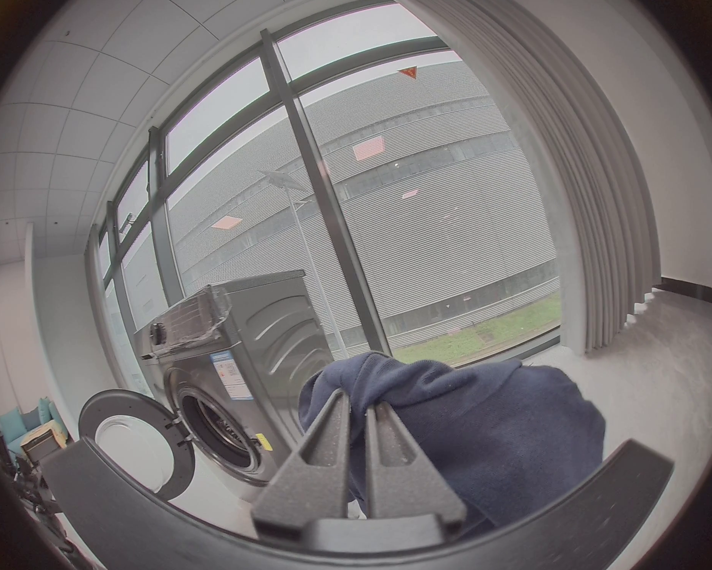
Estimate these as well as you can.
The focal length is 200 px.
(1) depth from camera for pixel x=229, y=132
Solution: About 1056 millimeters.
(2) Tell me how far into the scene pixel x=356, y=199 sits, measured from the camera.
Solution: About 995 millimeters.
(3) What's the camera depth reading for pixel x=287, y=265?
Solution: About 1101 millimeters.
